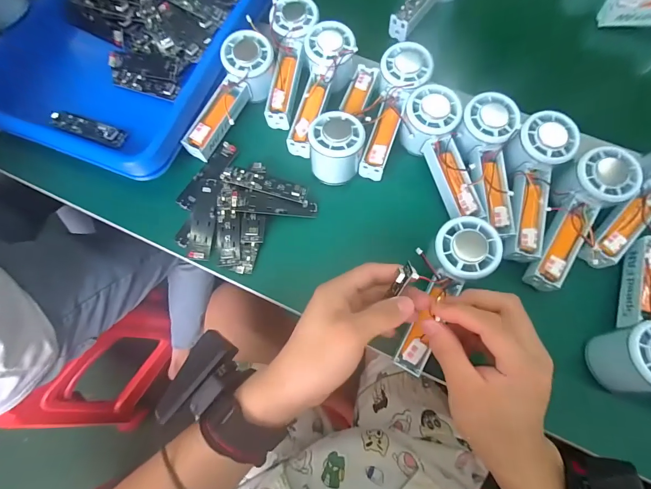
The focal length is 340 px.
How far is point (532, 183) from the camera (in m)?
0.32
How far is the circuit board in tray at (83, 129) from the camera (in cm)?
37.7
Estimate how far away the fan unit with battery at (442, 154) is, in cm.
37.2
